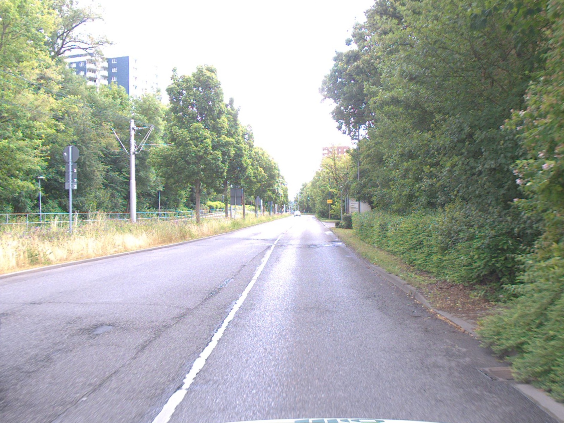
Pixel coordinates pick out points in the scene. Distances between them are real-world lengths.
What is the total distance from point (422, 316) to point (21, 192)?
127ft

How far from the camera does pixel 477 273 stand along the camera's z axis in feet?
31.5

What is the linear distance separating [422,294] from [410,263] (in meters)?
5.02

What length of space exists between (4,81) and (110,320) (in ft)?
126

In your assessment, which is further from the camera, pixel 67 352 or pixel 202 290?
pixel 202 290

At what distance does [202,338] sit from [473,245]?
17.0ft

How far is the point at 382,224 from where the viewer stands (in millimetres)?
19760

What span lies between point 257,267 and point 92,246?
5.74 meters

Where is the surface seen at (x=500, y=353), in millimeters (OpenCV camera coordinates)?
(2451, 1517, 6283)

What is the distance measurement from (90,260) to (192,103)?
72.7ft

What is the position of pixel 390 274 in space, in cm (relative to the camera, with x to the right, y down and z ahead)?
(253, 141, 1322)

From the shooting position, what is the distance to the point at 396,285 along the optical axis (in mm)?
12201

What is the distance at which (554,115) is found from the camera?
581 centimetres

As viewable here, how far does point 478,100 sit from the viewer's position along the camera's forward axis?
13155 millimetres

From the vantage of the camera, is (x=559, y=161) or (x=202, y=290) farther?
(x=202, y=290)

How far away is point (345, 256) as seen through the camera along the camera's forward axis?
66.7 ft

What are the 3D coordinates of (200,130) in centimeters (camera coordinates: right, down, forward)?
(-516, -489, 3627)

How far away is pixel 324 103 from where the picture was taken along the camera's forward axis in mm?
30060

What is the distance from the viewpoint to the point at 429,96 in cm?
1207

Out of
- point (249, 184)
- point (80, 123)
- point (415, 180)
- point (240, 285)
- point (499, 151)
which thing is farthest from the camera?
point (249, 184)

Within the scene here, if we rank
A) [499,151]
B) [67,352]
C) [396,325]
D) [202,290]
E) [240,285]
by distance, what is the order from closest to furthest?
[67,352]
[396,325]
[499,151]
[202,290]
[240,285]

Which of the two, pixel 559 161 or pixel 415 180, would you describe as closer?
pixel 559 161

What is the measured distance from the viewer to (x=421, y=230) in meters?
13.6
